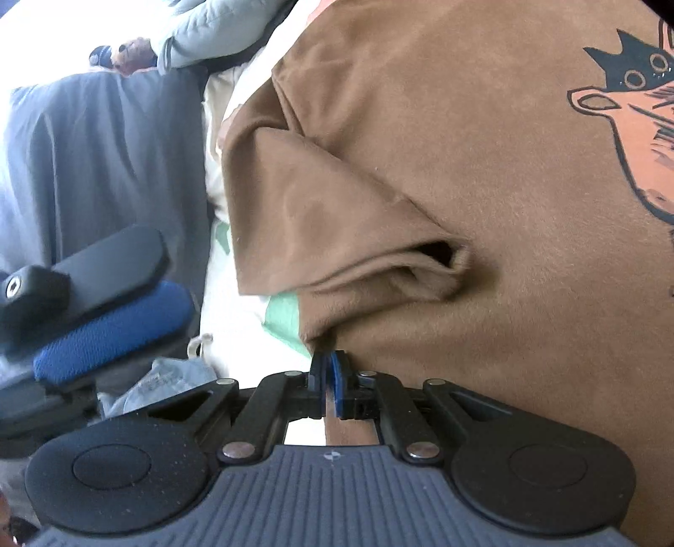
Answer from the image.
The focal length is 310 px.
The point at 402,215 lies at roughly 121 millimetres from the camera.
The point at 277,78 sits 220 millimetres from the camera.
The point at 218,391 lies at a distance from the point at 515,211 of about 115 millimetres.
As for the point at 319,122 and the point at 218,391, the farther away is the point at 319,122.
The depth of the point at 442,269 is 109 millimetres.
